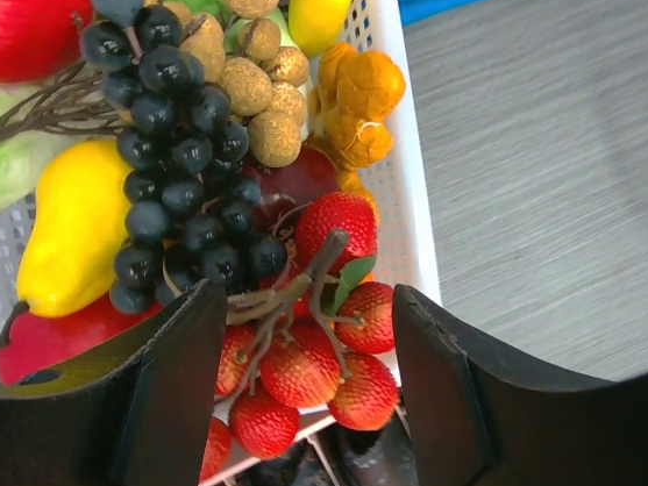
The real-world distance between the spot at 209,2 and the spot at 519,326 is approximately 32.6 centimetres.
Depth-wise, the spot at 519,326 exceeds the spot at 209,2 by 14.2 centimetres.
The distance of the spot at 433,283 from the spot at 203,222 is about 13.7 centimetres.
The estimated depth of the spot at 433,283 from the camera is 26.0 centimetres.
